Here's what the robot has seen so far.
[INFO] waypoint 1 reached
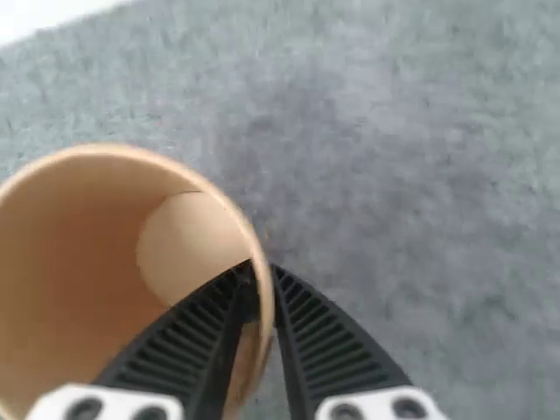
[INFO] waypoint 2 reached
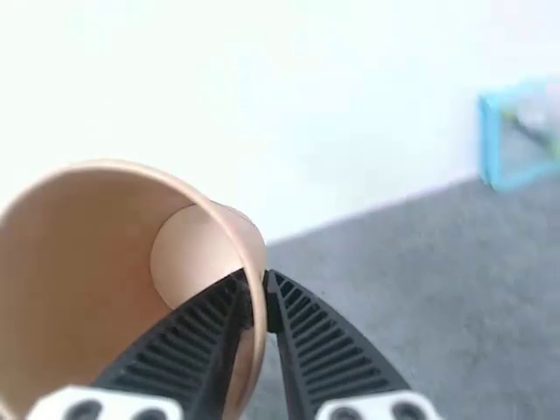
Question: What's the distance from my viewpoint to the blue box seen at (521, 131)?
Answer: The range from the camera to the blue box seen at (521, 131) is 0.504 meters.

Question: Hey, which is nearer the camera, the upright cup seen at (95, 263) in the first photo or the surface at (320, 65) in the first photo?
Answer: From the camera's viewpoint, the closer of the upright cup seen at (95, 263) in the first photo and the surface at (320, 65) in the first photo is the upright cup seen at (95, 263) in the first photo.

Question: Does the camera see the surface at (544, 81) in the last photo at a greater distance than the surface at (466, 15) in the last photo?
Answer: yes

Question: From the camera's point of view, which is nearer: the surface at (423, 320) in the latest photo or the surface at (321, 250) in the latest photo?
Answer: In the depth comparison of the surface at (423, 320) in the latest photo and the surface at (321, 250) in the latest photo, the closer one is the surface at (423, 320) in the latest photo.

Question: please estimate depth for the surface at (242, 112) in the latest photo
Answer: The range from the camera to the surface at (242, 112) in the latest photo is 0.405 meters.

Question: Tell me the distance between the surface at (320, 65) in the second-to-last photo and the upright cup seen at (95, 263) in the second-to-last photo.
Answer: As the crow flies, the surface at (320, 65) in the second-to-last photo to the upright cup seen at (95, 263) in the second-to-last photo is 0.134 meters.

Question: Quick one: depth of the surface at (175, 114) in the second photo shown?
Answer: The depth of the surface at (175, 114) in the second photo shown is 0.392 meters.

